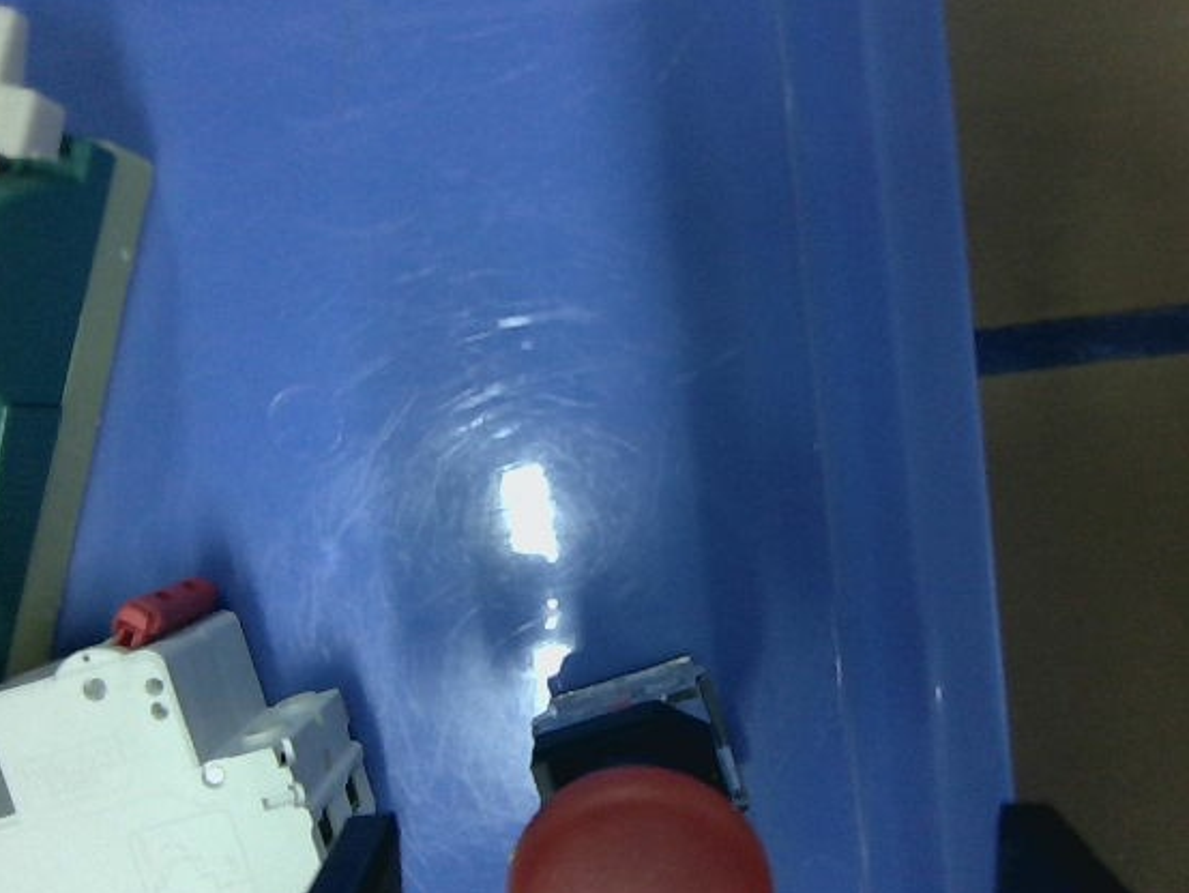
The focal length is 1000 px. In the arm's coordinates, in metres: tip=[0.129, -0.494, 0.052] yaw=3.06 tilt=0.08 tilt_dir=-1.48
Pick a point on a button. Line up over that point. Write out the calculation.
Button: at (642, 891)
Where the gripper would land: (690, 835)
Error right in the image ≈ -0.008 m
Error up in the image ≈ -0.001 m
Image right, in the arm's axes = (cos(yaw), sin(yaw)) = (cos(3.06), sin(3.06)) = (-0.997, 0.082)
Image up, in the arm's axes = (-sin(yaw), cos(yaw)) = (-0.082, -0.997)
Move = error right · image right + error up · image up = -0.008 · (-0.997, 0.082) + (-0.001) · (-0.082, -0.997) = (0.008, 0.000) m
Goal = tip + move = (0.129, -0.494) + (0.008, 0.000) = (0.137, -0.494) m
Distance to move = √(0.008² + 0.000²) = 0.008 m
Already lined up (within 0.02 m)? 0.008 < 0.02, so yes
